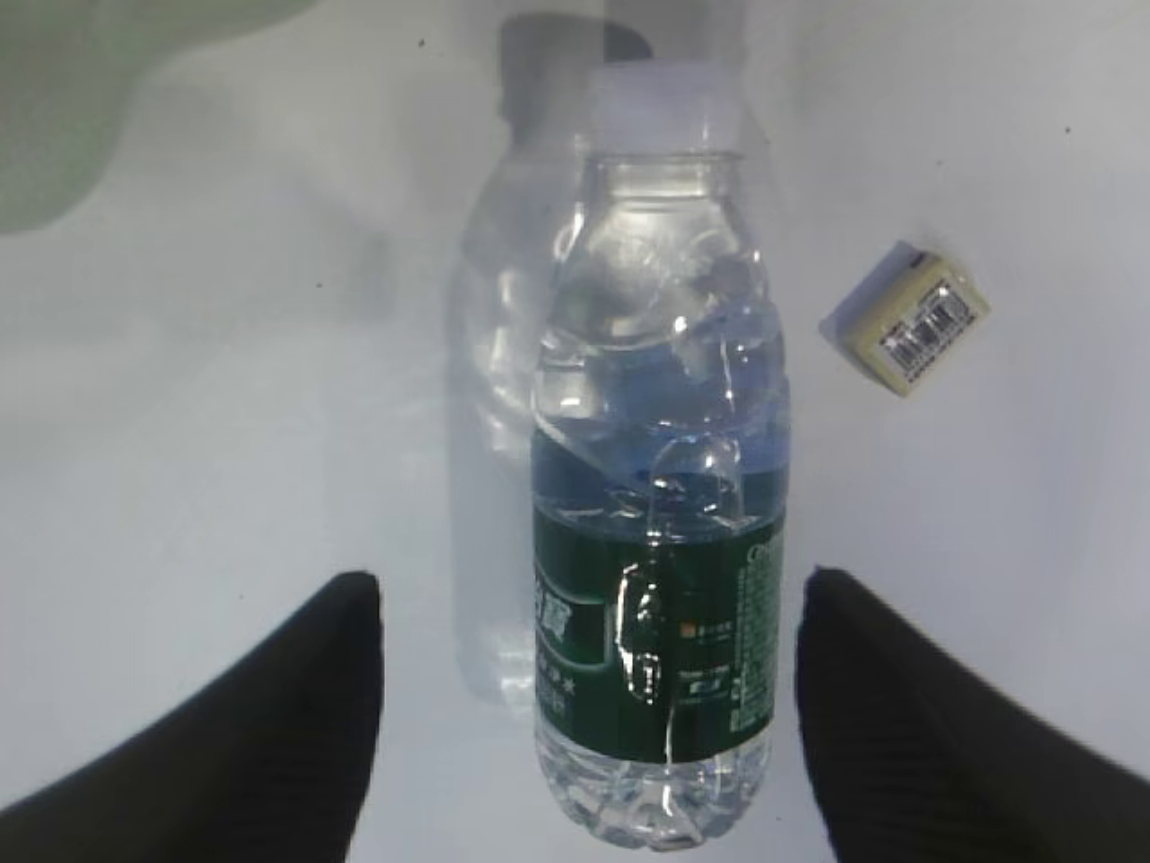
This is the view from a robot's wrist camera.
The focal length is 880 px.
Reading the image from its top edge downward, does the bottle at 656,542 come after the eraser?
yes
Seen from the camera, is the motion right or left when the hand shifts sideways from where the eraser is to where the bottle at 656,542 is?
left
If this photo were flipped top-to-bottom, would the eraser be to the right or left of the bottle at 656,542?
right
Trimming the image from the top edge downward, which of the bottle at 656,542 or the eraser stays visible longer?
the bottle
